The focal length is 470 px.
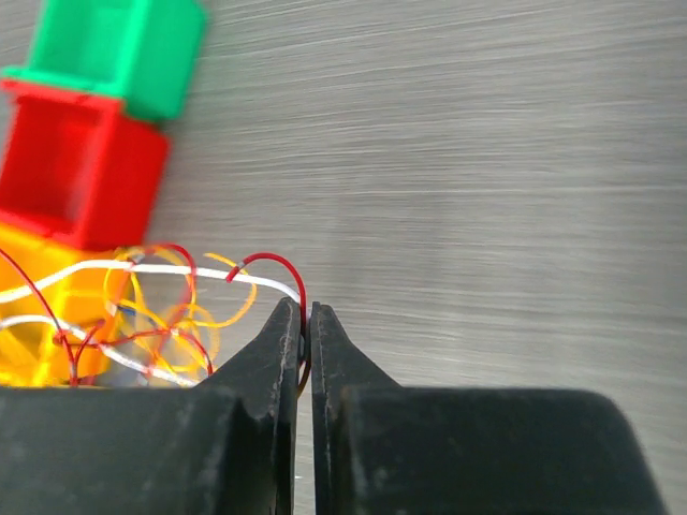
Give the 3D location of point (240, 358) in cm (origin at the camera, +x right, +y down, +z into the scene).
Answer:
(-2.1, 2.1, 9.4)

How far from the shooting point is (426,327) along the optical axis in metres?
0.337

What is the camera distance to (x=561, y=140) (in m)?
0.322

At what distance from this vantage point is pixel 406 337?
1.117 feet

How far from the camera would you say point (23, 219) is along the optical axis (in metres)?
0.361

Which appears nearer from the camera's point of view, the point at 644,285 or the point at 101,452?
the point at 101,452

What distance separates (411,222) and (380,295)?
0.059 m

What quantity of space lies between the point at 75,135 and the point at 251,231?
0.752 feet

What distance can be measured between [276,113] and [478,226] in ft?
0.624

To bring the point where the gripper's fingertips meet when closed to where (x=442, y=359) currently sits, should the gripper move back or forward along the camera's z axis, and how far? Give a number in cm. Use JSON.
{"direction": "forward", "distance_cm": 18.3}

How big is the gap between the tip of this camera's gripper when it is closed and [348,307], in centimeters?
20.8

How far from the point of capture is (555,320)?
0.313 m

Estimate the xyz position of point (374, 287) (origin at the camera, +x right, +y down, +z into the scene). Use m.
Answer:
(0.022, 0.022, 0.351)

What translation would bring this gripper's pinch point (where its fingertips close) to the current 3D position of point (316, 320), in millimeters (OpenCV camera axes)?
(5, -1, -27)

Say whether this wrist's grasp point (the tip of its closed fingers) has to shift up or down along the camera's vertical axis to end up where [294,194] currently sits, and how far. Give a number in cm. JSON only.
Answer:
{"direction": "up", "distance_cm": 6.9}

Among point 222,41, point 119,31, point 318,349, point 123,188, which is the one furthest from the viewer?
point 119,31

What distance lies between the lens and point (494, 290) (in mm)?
326

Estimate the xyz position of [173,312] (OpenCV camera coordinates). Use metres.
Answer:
(-0.151, 0.049, 0.402)

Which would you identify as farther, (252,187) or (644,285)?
(252,187)

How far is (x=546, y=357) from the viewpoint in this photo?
1.025ft

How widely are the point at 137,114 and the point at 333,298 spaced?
0.231 metres

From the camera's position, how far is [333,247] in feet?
1.192

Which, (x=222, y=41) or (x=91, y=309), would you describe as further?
(x=222, y=41)

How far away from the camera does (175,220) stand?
41.0 cm

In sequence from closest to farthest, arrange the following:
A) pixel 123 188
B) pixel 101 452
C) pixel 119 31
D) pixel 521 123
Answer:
pixel 101 452, pixel 521 123, pixel 123 188, pixel 119 31

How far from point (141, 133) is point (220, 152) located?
0.067m

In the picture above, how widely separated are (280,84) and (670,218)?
0.299 meters
